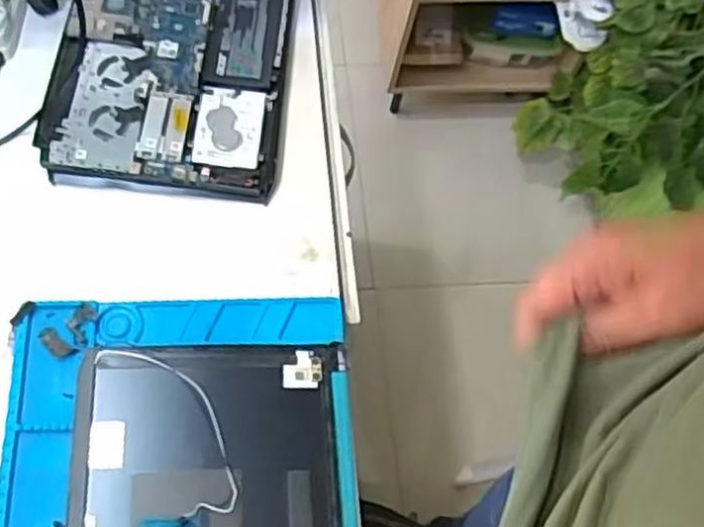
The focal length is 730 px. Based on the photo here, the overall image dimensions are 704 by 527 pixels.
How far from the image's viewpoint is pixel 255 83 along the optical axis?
83.2cm

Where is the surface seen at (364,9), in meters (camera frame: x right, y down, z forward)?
(0.027, -0.656, 1.958)

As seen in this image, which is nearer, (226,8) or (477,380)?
(226,8)

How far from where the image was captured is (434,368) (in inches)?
59.07

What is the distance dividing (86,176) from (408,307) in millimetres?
907

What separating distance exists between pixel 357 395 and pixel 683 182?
0.692 meters

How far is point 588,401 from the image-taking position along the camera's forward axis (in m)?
0.400

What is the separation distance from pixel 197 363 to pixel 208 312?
56mm

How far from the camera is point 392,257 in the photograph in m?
1.621

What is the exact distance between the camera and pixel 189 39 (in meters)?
0.854

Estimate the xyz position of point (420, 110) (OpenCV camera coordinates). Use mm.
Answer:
(160, -370, 1836)

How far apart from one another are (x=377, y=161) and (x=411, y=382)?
0.570 m

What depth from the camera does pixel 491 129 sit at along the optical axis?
6.044ft

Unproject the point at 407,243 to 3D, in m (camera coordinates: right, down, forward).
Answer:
(0.120, -0.042, 1.666)

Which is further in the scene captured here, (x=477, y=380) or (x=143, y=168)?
(x=477, y=380)

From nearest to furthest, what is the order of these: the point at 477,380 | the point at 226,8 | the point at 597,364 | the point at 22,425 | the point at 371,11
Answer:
the point at 597,364 → the point at 22,425 → the point at 226,8 → the point at 477,380 → the point at 371,11

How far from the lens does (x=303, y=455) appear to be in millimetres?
662

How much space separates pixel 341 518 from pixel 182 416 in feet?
0.559

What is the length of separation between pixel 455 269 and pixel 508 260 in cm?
12.7

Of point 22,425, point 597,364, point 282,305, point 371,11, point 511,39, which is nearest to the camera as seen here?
point 597,364

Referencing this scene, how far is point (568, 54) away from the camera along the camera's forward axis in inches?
65.27

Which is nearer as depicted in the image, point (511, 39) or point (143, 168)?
point (143, 168)

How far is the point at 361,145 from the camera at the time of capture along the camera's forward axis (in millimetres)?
1799
